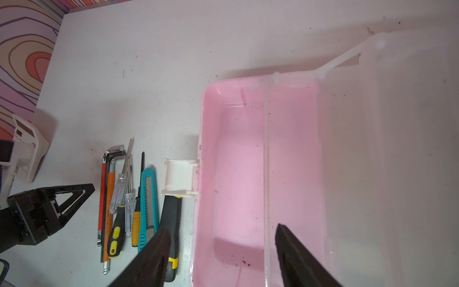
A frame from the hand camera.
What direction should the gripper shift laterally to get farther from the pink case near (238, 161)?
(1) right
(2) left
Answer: (2) left
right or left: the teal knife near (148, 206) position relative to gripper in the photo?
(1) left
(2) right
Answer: (1) left
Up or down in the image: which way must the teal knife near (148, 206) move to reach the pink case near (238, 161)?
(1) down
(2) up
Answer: (2) up
